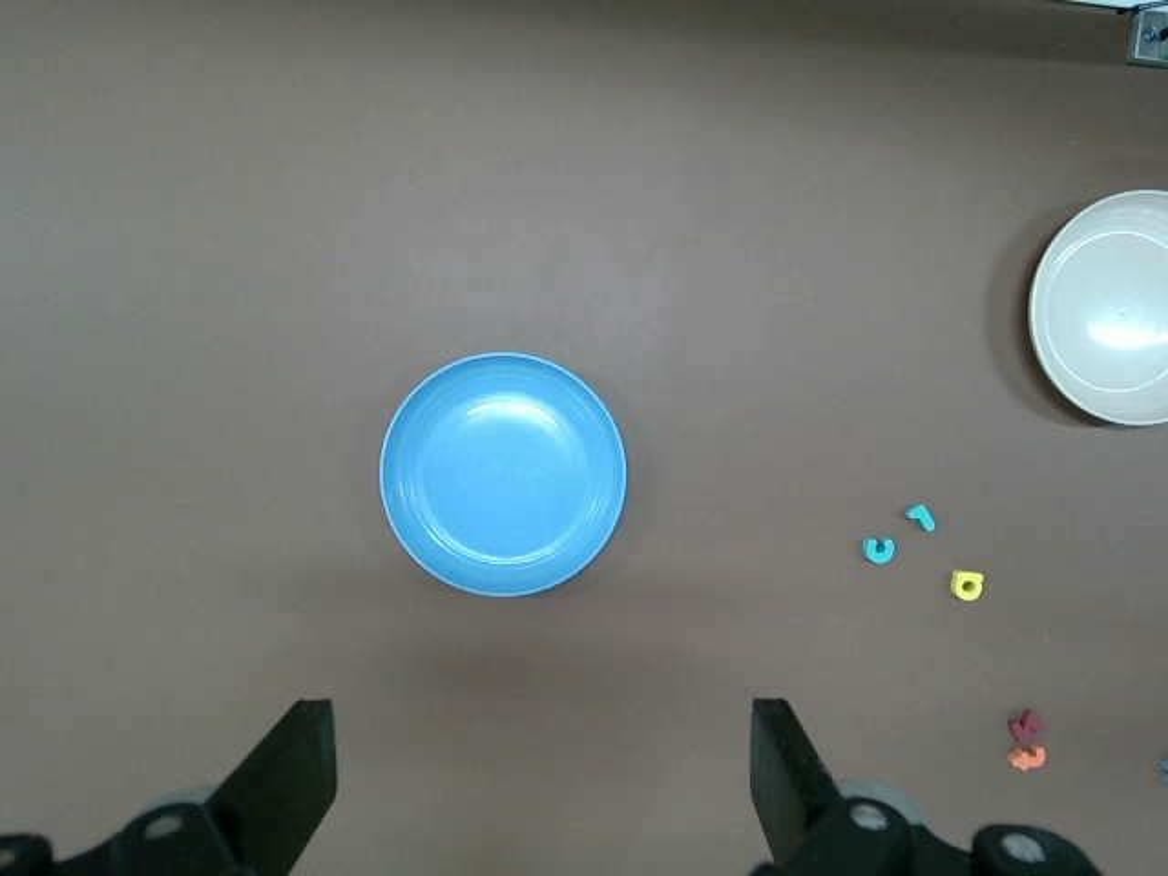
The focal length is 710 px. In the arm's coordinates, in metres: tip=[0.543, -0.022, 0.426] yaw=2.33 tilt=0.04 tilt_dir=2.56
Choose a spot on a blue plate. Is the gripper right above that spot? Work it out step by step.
Blue plate: pixel (504, 451)
Spot straight below the gripper: (556, 481)
Gap right in the picture ≈ -0.042 m
Gap up in the picture ≈ 0.026 m
Picture right, in the arm's axes = (cos(yaw), sin(yaw)) = (cos(2.33), sin(2.33)) = (-0.688, 0.725)
Picture up, in the arm's axes = (-sin(yaw), cos(yaw)) = (-0.725, -0.688)
Move = gap right × picture right + gap up × picture up = -0.042 × (-0.688, 0.725) + 0.026 × (-0.725, -0.688) = (0.010, -0.048) m
Goal = tip + move = (0.543, -0.022) + (0.010, -0.048) = (0.553, -0.070) m
Length of the move = √(0.010² + (-0.048)²) = 0.049 m
Lined up (within 0.02 m)? 0.049 ≥ 0.02, so no
